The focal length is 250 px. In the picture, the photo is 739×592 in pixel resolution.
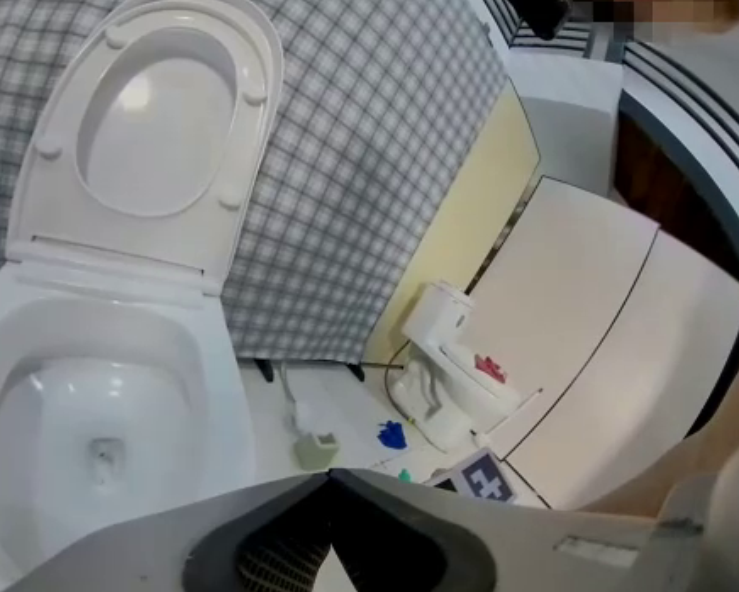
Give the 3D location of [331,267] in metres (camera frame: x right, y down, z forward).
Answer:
(-0.141, -0.111, 0.962)

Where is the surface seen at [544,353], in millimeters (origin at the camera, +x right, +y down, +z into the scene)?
(1124, 327, 1495)

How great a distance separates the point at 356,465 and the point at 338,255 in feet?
2.501

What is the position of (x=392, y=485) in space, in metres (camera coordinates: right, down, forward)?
(0.012, 0.073, 0.084)

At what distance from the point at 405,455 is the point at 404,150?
1197mm

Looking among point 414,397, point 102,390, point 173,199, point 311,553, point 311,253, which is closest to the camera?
point 311,553

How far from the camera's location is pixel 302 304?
953mm

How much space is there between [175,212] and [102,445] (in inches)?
17.21

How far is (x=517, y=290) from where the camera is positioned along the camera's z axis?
1.688 meters

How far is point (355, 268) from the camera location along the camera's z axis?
1041 millimetres

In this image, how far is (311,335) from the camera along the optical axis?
3.469 feet

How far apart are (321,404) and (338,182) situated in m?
0.835

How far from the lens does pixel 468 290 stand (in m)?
1.864

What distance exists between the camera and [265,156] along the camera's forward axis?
63.2cm

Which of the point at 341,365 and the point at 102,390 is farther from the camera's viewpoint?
the point at 341,365

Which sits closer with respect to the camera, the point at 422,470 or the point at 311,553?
the point at 311,553

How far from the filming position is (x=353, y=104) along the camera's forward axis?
71.8 centimetres

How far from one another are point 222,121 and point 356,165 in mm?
520

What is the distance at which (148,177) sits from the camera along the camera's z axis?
1.061 ft

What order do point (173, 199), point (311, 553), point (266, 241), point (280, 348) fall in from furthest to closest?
point (280, 348) > point (266, 241) > point (173, 199) > point (311, 553)

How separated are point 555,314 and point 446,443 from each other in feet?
3.514

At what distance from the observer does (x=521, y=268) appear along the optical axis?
1.702 m
